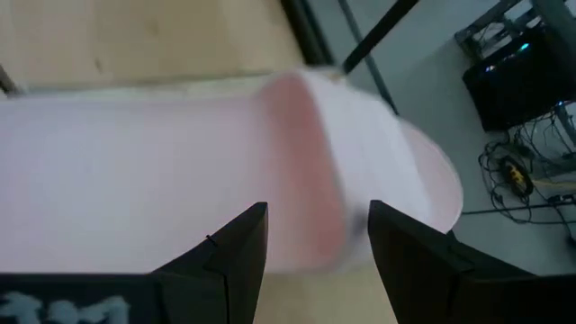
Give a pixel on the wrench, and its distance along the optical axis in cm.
I don't see the wrench anywhere in the frame.
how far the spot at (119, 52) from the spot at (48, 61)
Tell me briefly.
Looks like 4.2 centimetres.
